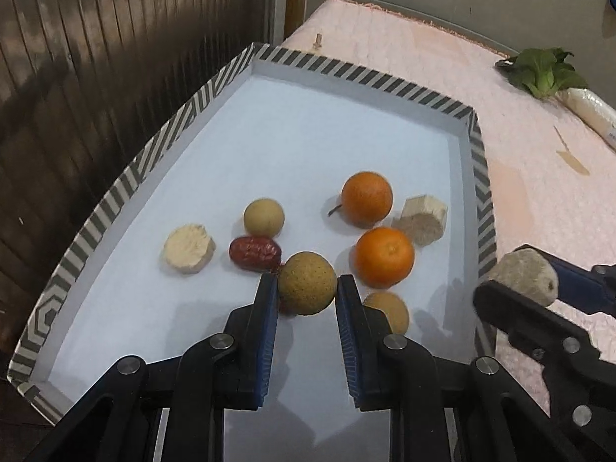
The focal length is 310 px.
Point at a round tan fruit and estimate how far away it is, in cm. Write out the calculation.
Pixel: (308, 279)
Endpoints: (307, 252), (307, 315)
Span in pixels = 315 − 252 = 63 px
Actual span ≈ 2.4 cm
Depth = focal length × actual span / span in pixels = 310 × 2.4 / 63 = 11.8 cm
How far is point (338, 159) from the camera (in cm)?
23.4
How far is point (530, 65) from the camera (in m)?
0.36
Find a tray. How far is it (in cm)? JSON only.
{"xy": [283, 125], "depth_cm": 25.0}
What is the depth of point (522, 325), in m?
0.09
